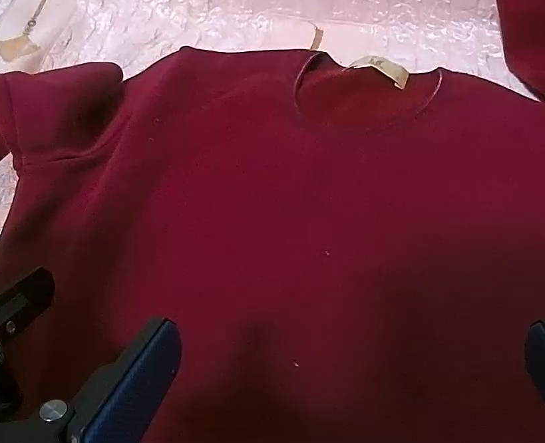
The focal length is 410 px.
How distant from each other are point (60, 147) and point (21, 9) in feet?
1.12

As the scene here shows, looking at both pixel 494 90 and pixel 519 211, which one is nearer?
pixel 519 211

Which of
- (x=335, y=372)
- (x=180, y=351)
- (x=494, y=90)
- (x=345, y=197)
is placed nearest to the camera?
(x=180, y=351)

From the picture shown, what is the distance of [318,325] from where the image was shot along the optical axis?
6.20 inches

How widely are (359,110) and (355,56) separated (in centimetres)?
10.5

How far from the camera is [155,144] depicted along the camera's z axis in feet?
0.81

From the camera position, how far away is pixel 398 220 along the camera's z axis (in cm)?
18.3

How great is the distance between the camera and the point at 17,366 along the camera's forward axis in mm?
163

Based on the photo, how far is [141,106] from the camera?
27.6 centimetres

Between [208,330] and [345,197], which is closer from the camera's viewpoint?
[208,330]

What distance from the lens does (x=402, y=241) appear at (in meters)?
0.17

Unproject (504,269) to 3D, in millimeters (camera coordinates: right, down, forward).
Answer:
(97, 21, 153)

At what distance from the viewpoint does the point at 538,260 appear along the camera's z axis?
151 mm

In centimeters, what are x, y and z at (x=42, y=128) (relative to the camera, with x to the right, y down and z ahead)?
(-14.6, -5.5, 22.3)

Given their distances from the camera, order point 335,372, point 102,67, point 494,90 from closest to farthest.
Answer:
point 335,372, point 494,90, point 102,67

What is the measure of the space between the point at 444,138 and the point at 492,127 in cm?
3.4

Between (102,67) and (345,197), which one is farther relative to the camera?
(102,67)

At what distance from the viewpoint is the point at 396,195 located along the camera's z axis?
0.19 m

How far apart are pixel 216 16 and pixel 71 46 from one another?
18.6 centimetres

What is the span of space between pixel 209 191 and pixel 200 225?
23mm

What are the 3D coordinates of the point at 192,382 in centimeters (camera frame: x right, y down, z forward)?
(-3.3, 6.3, 15.3)

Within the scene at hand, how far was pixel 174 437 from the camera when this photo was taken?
141mm

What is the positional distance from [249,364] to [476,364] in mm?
86
